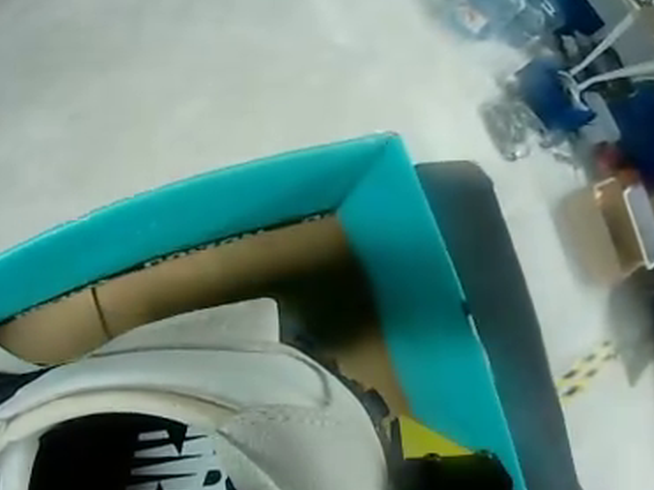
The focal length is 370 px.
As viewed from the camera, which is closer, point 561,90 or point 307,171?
point 307,171

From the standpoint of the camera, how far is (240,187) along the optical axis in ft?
0.740

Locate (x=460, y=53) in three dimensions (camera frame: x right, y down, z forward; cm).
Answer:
(61.2, -94.8, 155.6)

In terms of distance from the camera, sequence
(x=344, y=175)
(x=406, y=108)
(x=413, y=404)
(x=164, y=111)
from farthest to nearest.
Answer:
1. (x=406, y=108)
2. (x=164, y=111)
3. (x=413, y=404)
4. (x=344, y=175)

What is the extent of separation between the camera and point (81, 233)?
0.183 m

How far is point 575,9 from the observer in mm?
1586

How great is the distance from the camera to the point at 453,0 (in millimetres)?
1582

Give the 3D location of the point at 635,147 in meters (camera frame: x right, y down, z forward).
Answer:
(1.692, -0.613, 1.508)

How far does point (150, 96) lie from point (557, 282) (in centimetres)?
179.8

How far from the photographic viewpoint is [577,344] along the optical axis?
1.376 m

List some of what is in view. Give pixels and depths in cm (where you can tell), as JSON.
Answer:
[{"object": "teal shoebox", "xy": [425, 261], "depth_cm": 24.3}, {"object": "heel collar", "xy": [175, 436]}]

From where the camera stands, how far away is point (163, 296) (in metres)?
0.317

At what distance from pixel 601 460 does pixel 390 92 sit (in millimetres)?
2051

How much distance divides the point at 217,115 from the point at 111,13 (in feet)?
2.620

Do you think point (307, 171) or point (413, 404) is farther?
point (413, 404)

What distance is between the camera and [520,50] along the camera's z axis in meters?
1.703

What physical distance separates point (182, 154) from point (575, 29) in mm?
2337

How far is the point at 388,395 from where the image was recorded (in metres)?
0.342
